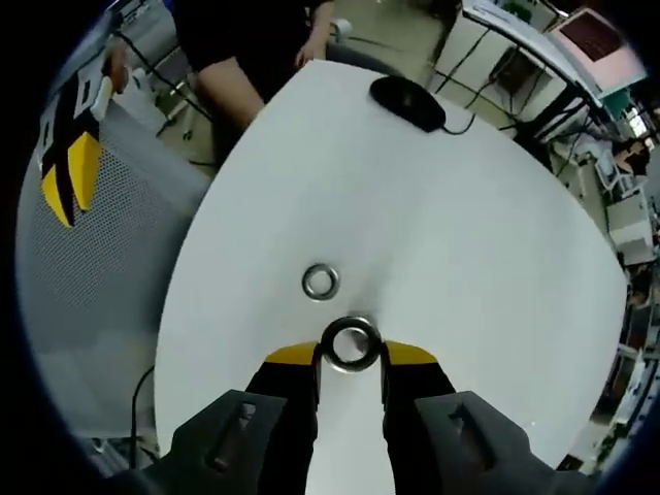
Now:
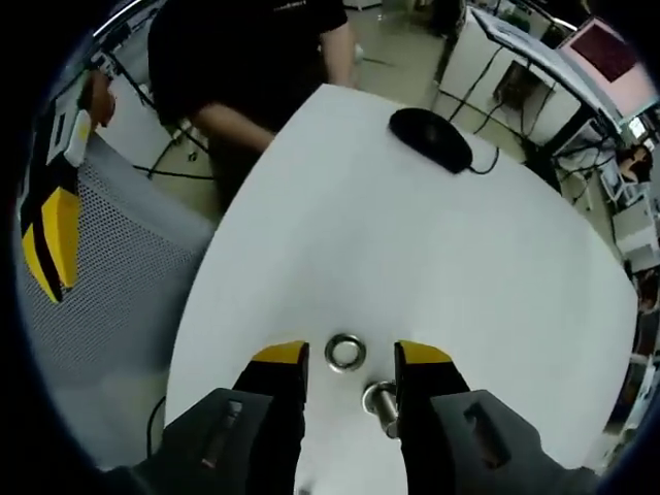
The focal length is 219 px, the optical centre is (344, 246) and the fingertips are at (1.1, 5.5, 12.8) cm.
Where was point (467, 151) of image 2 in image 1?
[441, 112]
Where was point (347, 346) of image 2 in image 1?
[323, 276]
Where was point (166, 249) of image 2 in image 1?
[163, 206]
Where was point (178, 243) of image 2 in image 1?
[174, 202]
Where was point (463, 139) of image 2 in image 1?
[437, 102]
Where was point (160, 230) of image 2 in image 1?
[159, 187]
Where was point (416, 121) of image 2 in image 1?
[394, 88]
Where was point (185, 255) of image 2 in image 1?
[178, 216]
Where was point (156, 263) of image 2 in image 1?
[152, 222]
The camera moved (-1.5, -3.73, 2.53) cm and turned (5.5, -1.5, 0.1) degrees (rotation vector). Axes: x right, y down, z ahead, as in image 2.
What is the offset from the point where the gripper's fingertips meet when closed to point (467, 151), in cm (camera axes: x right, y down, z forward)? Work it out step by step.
In image 1: (441, 112)
Lens distortion: too large to triangulate
Depth by eye: about 22.0 cm
Right of the camera: about 15.2 cm
Down from the camera: about -11.8 cm
From the fingertips = (right, down, depth) - fingertips = (15.2, -11.8, 22.0) - (1.1, 5.5, 12.8) = (14.1, -17.3, 9.2) cm
Between the fingers? no
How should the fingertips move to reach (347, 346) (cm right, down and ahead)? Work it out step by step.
In image 1: (323, 276)
Lens distortion: too large to triangulate
Depth by eye: about 18.1 cm
Right of the camera: about 0.3 cm
Down from the camera: about 8.9 cm
From the fingertips = (right, down, depth) - fingertips = (0.3, 8.9, 18.1) - (1.1, 5.5, 12.8) = (-0.8, 3.4, 5.3) cm
Between the fingers? no
